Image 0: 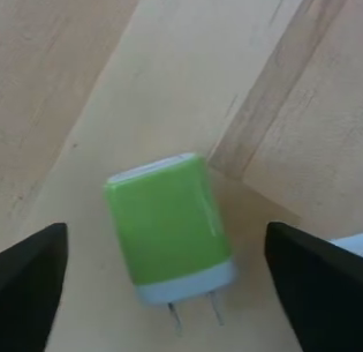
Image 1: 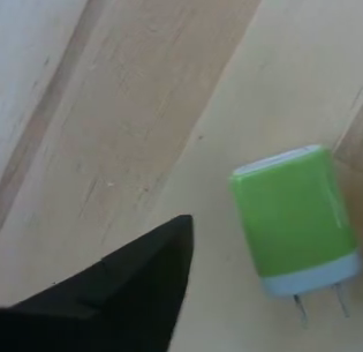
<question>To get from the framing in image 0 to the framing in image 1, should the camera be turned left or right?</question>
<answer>Left</answer>
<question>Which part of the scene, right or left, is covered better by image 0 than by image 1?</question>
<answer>Right</answer>
